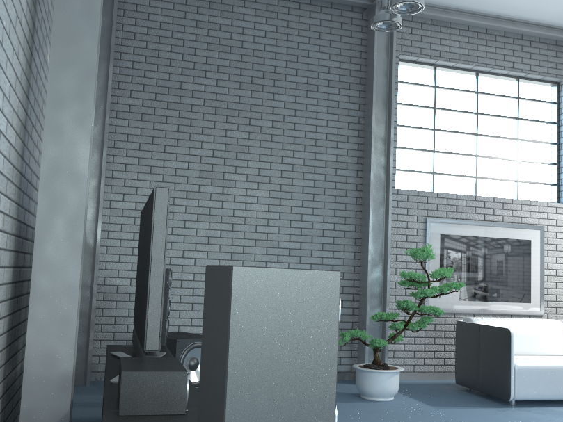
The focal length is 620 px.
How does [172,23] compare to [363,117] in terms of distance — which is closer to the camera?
[172,23]

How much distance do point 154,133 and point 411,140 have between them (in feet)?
9.34

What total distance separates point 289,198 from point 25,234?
3442 millimetres

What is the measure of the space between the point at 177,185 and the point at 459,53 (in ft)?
11.6

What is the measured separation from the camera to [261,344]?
119cm

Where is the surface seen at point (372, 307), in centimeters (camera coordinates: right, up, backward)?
(91, -97, -618)

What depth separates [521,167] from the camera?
7275 mm

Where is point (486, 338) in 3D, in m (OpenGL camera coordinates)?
(1.85, -1.16, -5.56)

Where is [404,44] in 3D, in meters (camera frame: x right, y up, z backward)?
(1.35, 1.83, -6.78)

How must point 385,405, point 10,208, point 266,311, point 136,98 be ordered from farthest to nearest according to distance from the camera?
1. point 136,98
2. point 385,405
3. point 10,208
4. point 266,311

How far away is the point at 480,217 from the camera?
6.84 meters

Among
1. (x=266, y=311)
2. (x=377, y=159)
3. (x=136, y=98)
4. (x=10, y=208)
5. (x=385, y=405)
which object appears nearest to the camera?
(x=266, y=311)

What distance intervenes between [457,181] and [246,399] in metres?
6.26

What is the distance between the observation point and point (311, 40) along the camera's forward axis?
21.3 ft

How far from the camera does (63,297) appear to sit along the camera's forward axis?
8.84 feet

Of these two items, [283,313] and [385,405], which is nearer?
[283,313]

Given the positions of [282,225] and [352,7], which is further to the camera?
[352,7]

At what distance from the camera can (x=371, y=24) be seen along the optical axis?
202 inches

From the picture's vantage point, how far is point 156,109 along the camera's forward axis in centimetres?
600

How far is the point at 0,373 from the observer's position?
8.73 feet

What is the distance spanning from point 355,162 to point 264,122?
1056mm

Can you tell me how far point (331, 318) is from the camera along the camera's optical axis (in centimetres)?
126

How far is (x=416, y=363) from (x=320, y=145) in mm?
2503
